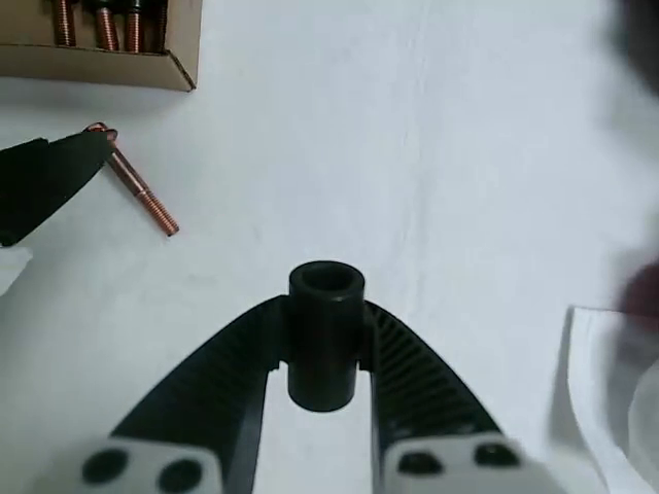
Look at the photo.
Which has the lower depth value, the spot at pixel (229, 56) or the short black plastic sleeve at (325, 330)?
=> the short black plastic sleeve at (325, 330)
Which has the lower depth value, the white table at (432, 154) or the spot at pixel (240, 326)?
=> the spot at pixel (240, 326)
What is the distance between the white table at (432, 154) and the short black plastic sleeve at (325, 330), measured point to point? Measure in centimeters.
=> approx. 18.9 cm
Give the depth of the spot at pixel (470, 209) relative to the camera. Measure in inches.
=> approx. 11.0 in
